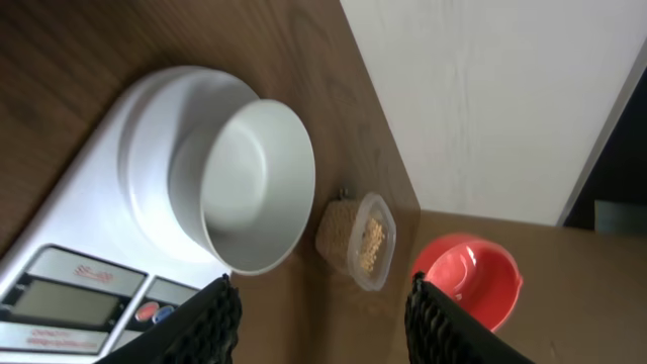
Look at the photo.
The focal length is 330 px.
Query: How far up or down in the gripper frame must the TCP shift to be aligned with the display located at (53, 301)?
A) down: 2.6 inches
B) up: 2.6 inches
Result: A
Query: So how far away from us is the display located at (53, 301) in this picture?
A) 7.1 inches
B) 2.5 inches
C) 3.5 inches
D) 5.0 inches
Result: A
Query: Tell me whether the display located at (53, 301) is left or right of the end effector.
A) right
B) left
Result: B
Query: How far does the arm still need to advance before the fingertips are even with the scale located at (104, 266)?
A) 5.0 inches
B) 3.4 inches
C) 1.5 inches
D) 2.3 inches
Result: B
Query: Along the approach vector, what's the offset from the TCP to the bowl located at (241, 180)?
A) 3.4 inches
B) 6.7 inches
Result: B
Query: Side of the bowl located at (241, 180) with respect to the end effector: left or right?
A) right
B) left
Result: B
Query: State the lateral offset of the scale located at (104, 266) with respect to the gripper tips.
A) right: 5.3 inches
B) left: 5.3 inches
Result: B
